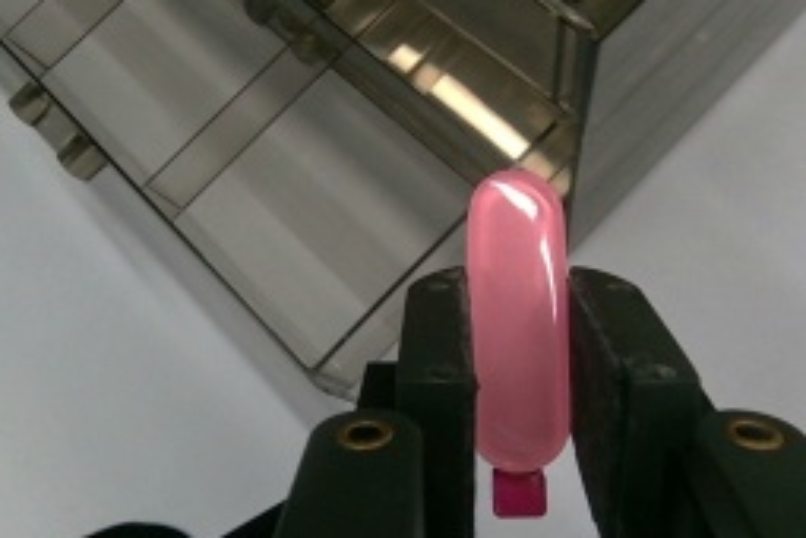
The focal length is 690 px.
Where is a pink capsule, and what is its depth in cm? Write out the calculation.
Pixel: (516, 235)
Edge pixels: (516, 172), (516, 514)
Size in pixels = 514 - 172 = 342 px
Actual size ≈ 4.5 cm
Depth = focal length * actual size / size in pixels = 690 * 4.5 / 342 = 9.1 cm
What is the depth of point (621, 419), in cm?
7.5
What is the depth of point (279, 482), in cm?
19.6
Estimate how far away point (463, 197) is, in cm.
21.8
